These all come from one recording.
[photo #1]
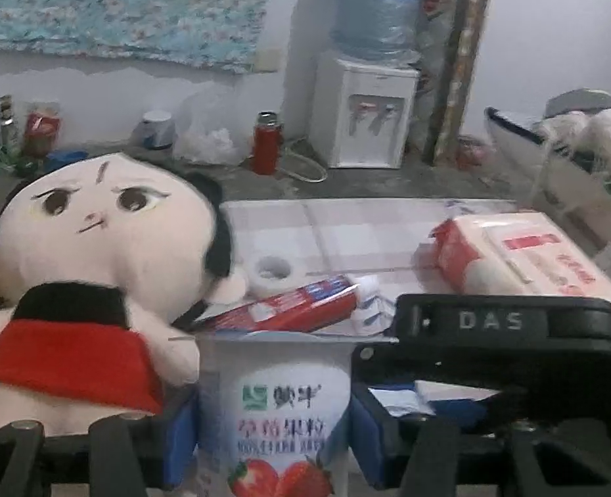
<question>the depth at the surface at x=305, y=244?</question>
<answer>Approx. 0.412 metres.</answer>
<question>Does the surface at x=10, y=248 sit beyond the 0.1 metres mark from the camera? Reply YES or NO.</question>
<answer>YES.</answer>
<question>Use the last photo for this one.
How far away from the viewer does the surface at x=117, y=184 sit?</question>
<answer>Approx. 0.269 metres.</answer>
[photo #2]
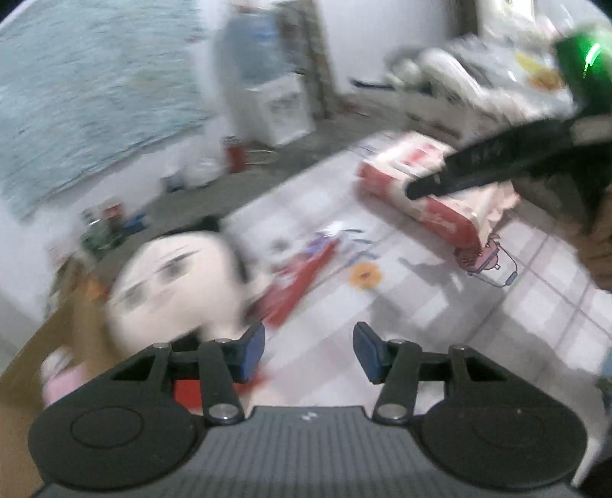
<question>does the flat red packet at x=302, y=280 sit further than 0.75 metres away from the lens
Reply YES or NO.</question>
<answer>NO.</answer>
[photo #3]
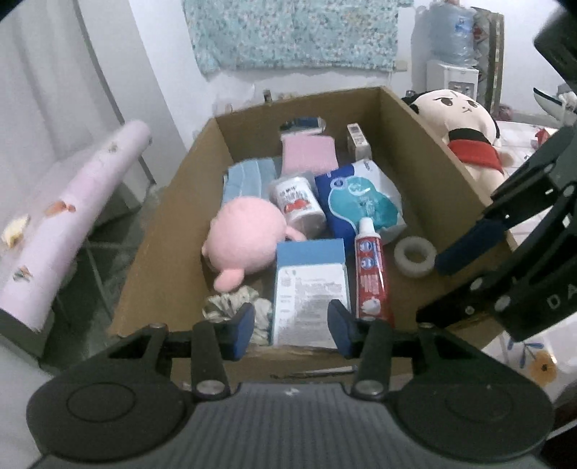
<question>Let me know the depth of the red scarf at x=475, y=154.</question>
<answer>Approx. 0.253 metres.</answer>
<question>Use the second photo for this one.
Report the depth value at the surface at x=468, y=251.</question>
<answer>Approx. 0.284 metres.</answer>
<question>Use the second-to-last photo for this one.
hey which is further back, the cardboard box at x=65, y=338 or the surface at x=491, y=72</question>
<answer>The surface at x=491, y=72.</answer>
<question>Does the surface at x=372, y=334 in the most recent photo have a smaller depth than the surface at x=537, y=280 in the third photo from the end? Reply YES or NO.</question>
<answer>YES.</answer>
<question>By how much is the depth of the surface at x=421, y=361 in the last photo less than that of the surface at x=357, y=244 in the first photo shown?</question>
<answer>0.346 metres.</answer>
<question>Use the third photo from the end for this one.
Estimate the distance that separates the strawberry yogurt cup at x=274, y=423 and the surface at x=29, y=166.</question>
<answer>Approx. 1.551 metres.</answer>
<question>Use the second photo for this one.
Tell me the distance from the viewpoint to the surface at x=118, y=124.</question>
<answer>Approx. 1.118 metres.</answer>
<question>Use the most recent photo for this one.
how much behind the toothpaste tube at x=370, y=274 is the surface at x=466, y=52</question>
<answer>Approx. 0.855 metres.</answer>
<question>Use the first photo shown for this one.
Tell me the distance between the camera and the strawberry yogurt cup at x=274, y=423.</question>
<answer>Approx. 0.115 metres.</answer>
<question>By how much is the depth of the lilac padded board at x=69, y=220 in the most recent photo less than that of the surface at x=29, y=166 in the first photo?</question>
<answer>0.883 metres.</answer>
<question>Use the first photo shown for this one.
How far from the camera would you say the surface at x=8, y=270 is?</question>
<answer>Approx. 0.241 metres.</answer>
